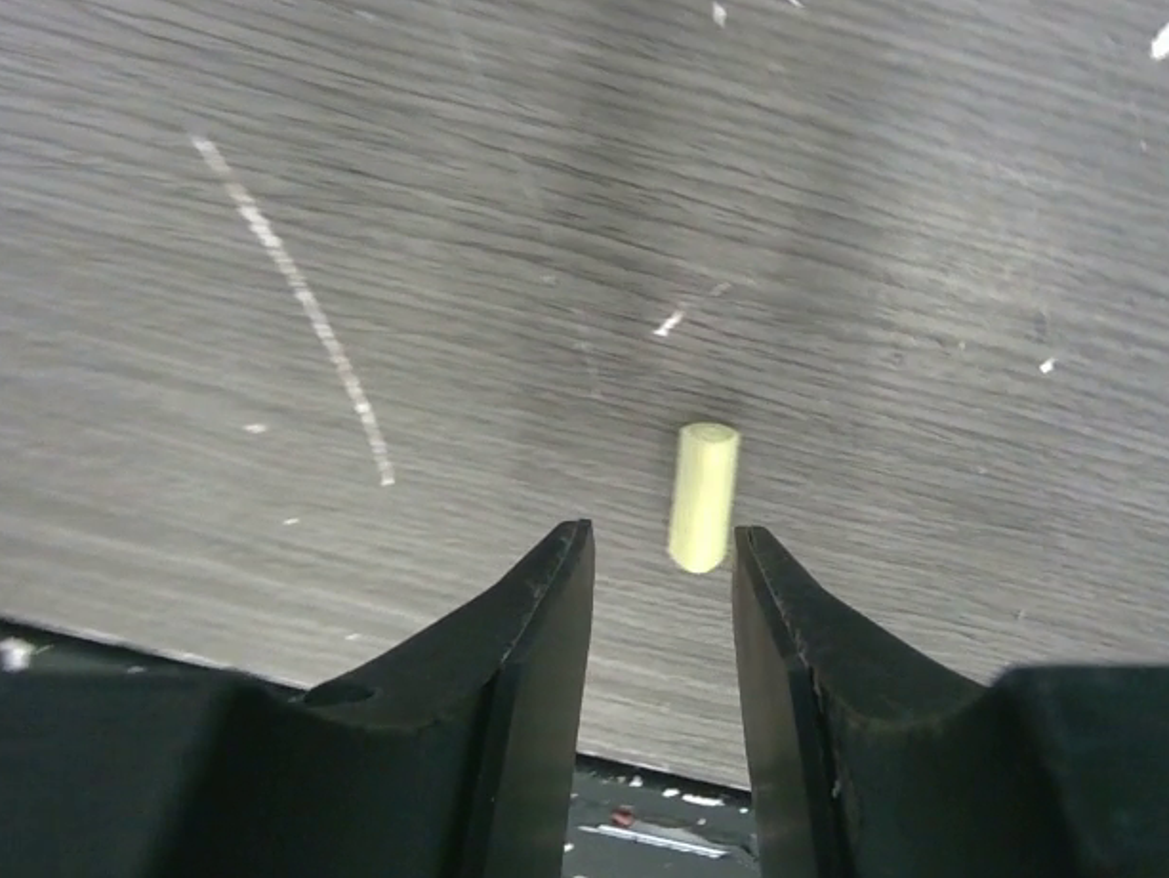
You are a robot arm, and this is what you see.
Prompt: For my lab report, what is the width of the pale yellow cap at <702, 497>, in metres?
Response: 0.014 m, roughly.

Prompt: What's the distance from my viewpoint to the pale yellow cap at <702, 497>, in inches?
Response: About 6.9 in.

